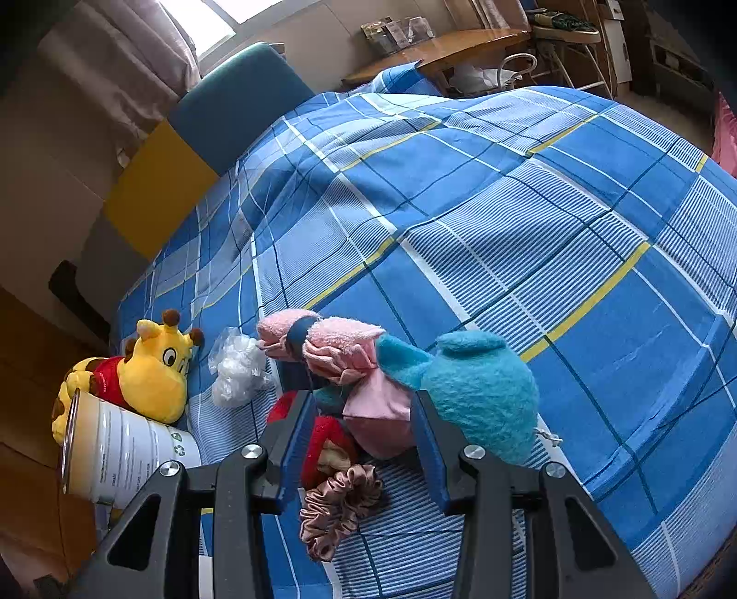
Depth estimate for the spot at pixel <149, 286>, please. around 22.5 inches
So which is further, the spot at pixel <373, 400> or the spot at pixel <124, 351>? the spot at pixel <124, 351>
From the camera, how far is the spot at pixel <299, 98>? around 23.7 inches
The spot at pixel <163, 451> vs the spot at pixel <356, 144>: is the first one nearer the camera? yep
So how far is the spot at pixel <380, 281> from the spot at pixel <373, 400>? around 4.7 inches
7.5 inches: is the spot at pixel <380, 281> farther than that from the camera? yep
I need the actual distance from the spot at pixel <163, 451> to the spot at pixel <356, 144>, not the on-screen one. around 17.8 inches
